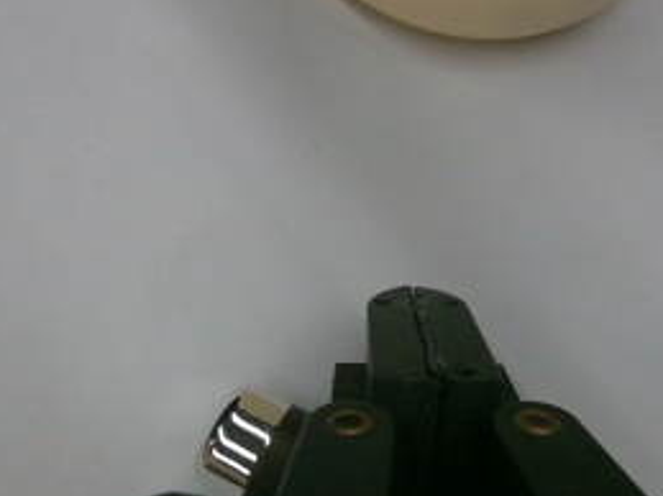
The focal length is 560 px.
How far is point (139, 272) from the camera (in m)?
0.12
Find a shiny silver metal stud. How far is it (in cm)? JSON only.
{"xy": [241, 441], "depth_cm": 8.6}
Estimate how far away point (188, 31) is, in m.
0.14
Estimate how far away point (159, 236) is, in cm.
12.1
